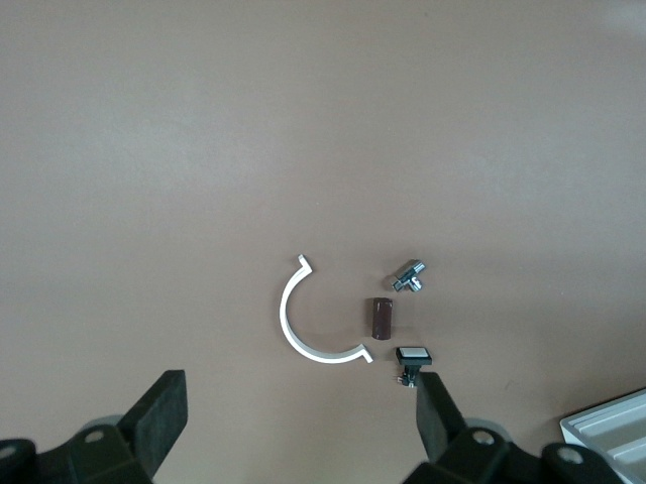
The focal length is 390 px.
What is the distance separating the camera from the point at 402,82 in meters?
0.581

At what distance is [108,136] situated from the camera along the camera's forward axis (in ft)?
1.865

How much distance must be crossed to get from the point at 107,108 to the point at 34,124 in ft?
0.350

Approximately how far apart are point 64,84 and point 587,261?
84.8 cm

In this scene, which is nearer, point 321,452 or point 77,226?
point 77,226

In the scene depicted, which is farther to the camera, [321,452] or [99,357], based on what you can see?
[321,452]

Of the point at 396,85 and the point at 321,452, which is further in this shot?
the point at 321,452

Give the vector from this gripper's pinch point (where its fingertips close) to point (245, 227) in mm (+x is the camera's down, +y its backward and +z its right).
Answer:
(-91, -433, -112)

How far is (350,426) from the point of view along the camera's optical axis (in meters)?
0.649

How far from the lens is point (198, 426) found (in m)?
0.634

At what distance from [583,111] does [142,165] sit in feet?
2.225

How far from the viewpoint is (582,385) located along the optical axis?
664 mm

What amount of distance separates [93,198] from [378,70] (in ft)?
1.522

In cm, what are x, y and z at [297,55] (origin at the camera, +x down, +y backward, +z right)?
(-27.8, -56.8, -4.2)

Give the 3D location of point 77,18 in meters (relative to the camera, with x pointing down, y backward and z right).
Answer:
(-0.320, -0.545, -0.350)

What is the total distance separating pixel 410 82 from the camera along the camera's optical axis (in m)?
0.582

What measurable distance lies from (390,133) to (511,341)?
39.4 centimetres

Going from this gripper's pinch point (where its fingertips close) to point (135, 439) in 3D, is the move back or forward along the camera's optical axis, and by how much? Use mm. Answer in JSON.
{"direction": "back", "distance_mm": 51}

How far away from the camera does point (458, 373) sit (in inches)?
25.49

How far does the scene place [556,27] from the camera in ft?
1.913

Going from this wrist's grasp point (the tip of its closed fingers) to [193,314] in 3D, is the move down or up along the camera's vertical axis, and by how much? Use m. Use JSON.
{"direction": "down", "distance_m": 0.044}

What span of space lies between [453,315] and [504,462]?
0.563 m

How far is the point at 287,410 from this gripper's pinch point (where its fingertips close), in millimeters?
521

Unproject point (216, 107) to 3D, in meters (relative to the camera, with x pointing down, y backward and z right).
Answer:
(-0.204, -0.571, -0.161)

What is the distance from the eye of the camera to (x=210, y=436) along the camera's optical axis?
0.637 meters
